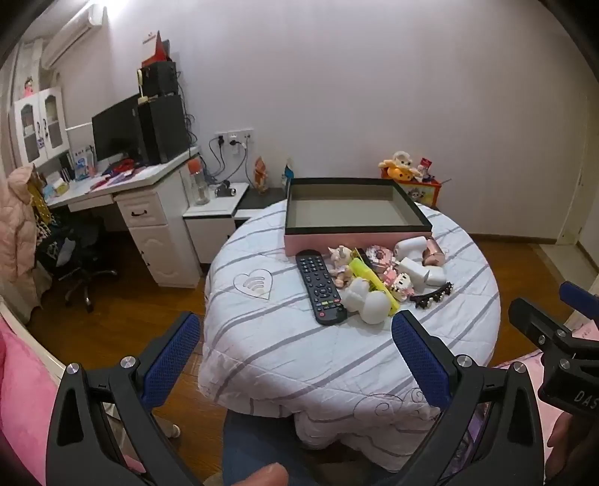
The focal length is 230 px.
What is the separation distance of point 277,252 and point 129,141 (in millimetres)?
1426

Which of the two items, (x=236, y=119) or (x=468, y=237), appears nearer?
(x=468, y=237)

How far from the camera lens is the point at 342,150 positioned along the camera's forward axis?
1.289 m

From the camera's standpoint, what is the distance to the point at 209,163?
136.6cm

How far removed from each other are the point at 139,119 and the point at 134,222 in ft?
1.826

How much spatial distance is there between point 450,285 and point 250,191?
50.54 inches

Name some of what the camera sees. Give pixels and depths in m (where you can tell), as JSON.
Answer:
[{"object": "swivel chair", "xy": [78, 261]}, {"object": "round table", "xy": [299, 355], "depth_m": 0.266}, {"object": "white desk", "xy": [149, 209], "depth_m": 0.968}, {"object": "black remote", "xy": [320, 286], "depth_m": 0.346}, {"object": "black hair clip", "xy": [430, 295], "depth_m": 0.314}]

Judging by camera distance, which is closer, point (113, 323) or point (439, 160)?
point (113, 323)

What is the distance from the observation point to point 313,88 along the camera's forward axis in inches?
42.36

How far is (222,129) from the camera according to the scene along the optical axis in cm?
124.2

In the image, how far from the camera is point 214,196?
4.265 feet

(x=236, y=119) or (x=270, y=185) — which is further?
(x=270, y=185)

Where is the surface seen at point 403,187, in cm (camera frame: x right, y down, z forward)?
(60.1, -31.8, 113.8)

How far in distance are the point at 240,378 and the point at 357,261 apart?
24.6 centimetres

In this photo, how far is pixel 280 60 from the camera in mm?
977

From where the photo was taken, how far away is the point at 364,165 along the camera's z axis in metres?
1.330

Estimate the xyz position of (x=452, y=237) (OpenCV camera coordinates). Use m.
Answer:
(0.365, -0.020, 0.442)

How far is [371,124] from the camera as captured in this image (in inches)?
46.15
